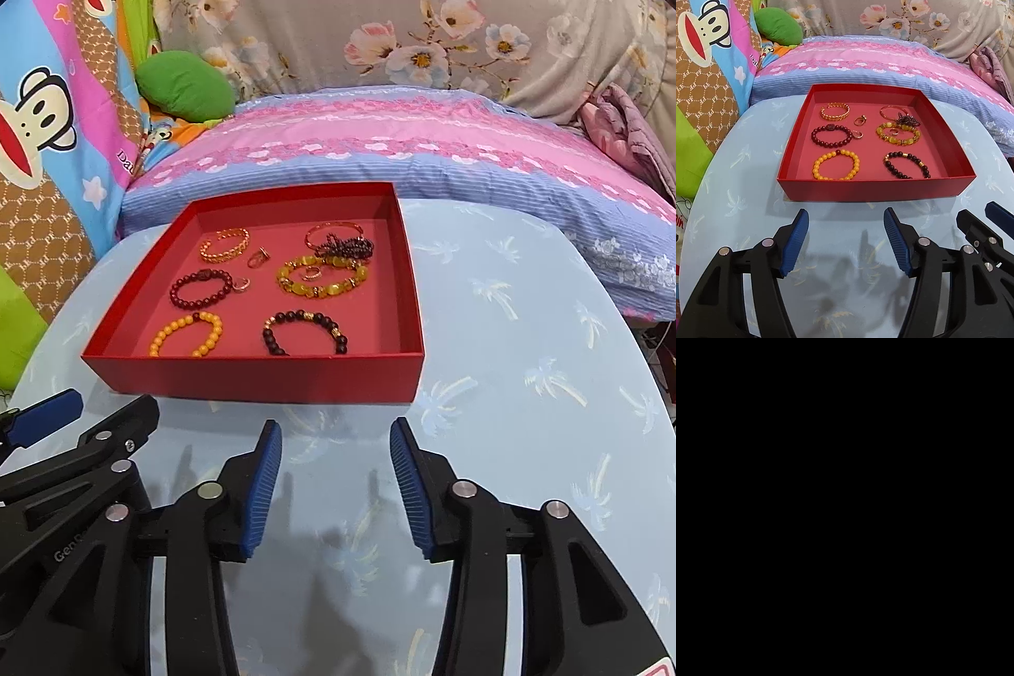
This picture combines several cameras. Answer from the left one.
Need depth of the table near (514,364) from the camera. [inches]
8.4

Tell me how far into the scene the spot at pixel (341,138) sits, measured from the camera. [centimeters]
50.5

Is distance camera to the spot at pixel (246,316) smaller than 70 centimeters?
yep

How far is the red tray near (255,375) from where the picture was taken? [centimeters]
18.2

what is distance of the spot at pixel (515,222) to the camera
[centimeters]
34.7

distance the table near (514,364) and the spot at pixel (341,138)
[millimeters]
495

